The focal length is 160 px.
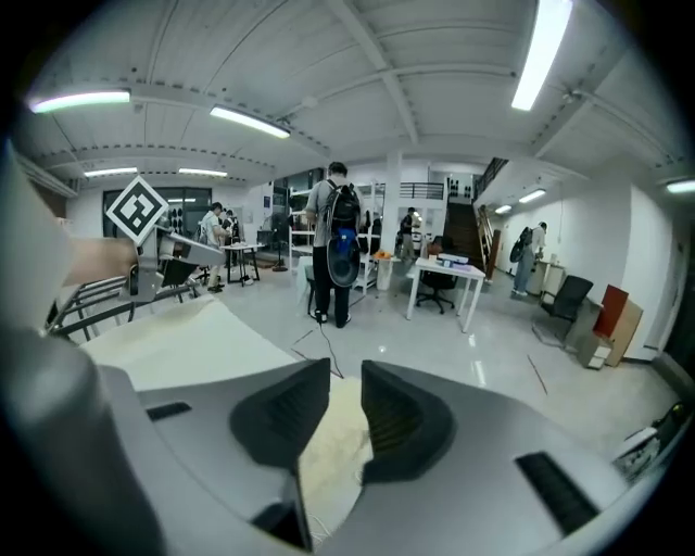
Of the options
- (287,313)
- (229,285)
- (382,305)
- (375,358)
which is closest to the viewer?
(375,358)

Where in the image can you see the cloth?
[184,337]

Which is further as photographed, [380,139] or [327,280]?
[380,139]

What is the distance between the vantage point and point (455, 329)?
1.84 meters

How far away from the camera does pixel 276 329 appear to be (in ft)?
5.53

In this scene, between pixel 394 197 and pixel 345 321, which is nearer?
pixel 345 321

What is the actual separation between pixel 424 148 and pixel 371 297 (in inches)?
109.02

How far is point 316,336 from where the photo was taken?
1645 mm

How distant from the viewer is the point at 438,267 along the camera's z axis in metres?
1.73

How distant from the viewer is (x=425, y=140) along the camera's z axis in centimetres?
215.7

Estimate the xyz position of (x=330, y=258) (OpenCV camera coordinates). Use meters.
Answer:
(-0.184, -0.194, 1.464)

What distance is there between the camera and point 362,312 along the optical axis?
7.303 feet

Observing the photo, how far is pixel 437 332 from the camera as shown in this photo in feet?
5.83

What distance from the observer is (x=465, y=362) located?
1284 millimetres

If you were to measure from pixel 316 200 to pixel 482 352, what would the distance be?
2342mm

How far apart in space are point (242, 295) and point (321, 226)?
1.95m

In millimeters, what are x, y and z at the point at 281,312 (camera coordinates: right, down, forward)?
(-925, 426, 2069)

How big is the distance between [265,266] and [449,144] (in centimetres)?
500.0
